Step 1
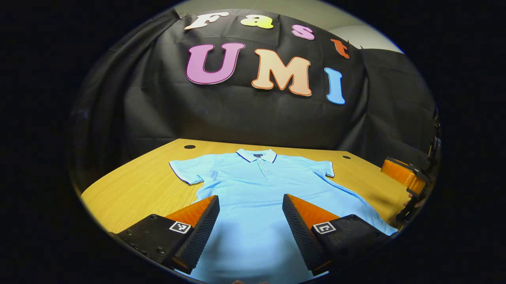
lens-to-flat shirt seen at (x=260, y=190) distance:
10.5in
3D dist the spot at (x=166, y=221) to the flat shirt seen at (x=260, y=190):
8.9in
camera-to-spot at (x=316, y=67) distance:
21.2in
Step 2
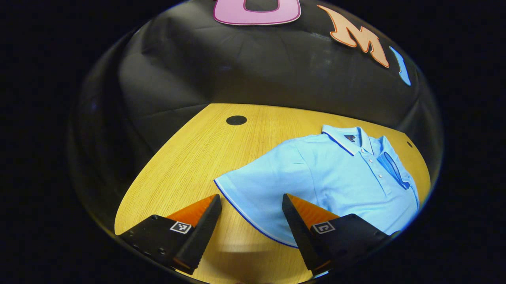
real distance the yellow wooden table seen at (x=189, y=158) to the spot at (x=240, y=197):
4.7in
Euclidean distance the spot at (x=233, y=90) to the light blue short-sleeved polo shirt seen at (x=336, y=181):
15.4in
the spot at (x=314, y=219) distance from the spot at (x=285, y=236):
1.9in
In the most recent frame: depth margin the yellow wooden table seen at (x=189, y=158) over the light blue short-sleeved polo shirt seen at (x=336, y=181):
1.5in
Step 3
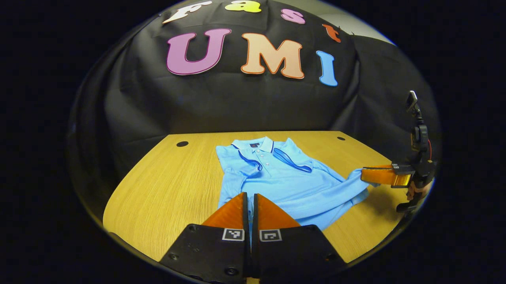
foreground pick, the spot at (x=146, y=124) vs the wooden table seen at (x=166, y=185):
the wooden table seen at (x=166, y=185)
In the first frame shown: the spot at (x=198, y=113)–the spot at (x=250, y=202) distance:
21.9in
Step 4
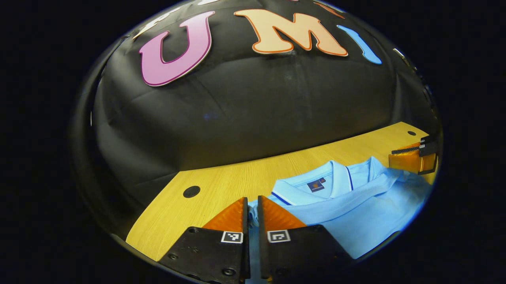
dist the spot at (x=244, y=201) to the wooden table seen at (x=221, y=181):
7.5in
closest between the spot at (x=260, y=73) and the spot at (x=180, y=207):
the spot at (x=180, y=207)
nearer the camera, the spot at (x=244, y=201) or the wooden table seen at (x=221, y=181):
the spot at (x=244, y=201)
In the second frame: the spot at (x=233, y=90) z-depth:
14.6in
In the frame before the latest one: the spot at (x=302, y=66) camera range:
19.5in
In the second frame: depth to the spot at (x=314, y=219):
3.1in
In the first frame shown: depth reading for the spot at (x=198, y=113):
23.1in
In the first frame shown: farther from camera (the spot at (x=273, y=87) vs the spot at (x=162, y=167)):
the spot at (x=273, y=87)
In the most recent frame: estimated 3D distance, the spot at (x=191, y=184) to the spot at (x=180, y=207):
3.8in
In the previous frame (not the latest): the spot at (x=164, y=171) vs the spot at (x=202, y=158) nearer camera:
the spot at (x=164, y=171)
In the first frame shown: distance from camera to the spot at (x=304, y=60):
20.5in
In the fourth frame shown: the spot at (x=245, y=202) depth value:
4.9in
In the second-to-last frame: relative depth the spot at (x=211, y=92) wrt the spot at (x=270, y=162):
4.7in
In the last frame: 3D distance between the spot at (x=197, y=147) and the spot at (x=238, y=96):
8.0in
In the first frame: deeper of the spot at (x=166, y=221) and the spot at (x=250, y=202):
the spot at (x=250, y=202)
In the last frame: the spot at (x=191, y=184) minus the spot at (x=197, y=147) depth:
-1.8in
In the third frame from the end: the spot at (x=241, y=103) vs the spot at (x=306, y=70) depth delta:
4.6in
